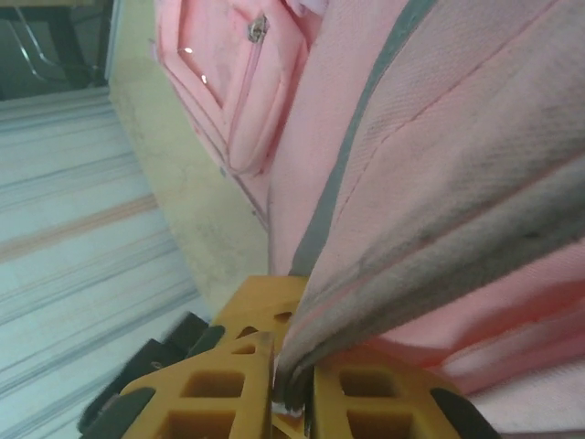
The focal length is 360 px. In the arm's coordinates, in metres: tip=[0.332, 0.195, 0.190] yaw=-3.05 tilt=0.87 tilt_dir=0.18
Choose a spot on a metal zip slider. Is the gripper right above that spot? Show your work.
Metal zip slider: at (259, 26)
Spot straight below the gripper: (540, 181)
Gap right in the image ≈ -0.131 m
Gap up in the image ≈ 0.072 m
Image right, in the arm's axes = (cos(yaw), sin(yaw)) = (cos(-3.05), sin(-3.05)) = (-0.996, -0.091)
Image up, in the arm's axes = (-sin(yaw), cos(yaw)) = (0.091, -0.996)
Move = gap right · image right + gap up · image up = -0.131 · (-0.996, -0.091) + 0.072 · (0.091, -0.996) = (0.137, -0.060) m
Target = tip + move = (0.332, 0.195) + (0.137, -0.060) = (0.469, 0.135) m
Length of the move = √(0.137² + (-0.060)²) = 0.150 m
Lined up (within 0.02 m)? 0.150 ≥ 0.02, so no
